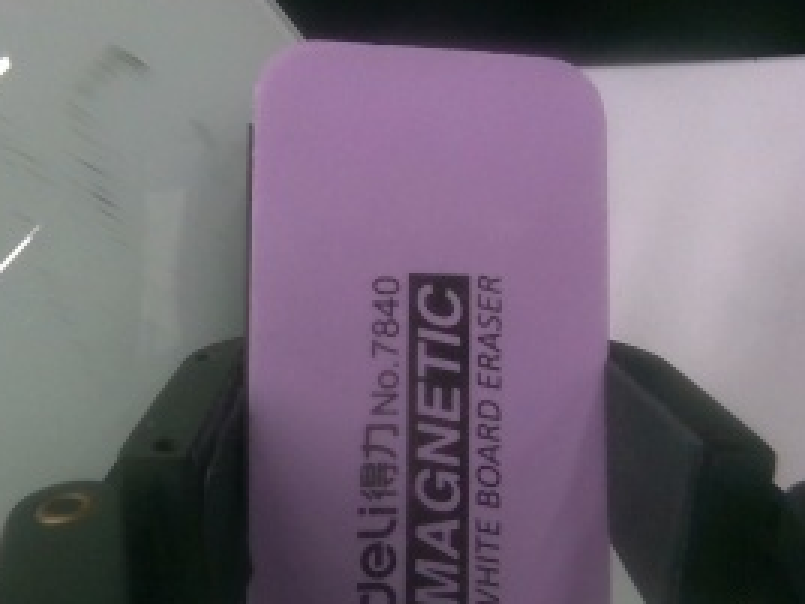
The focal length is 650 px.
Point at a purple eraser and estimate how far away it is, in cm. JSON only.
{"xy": [428, 314], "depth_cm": 8.9}
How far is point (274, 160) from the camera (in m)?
0.09
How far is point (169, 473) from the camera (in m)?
0.07
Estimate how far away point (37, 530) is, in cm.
6.4
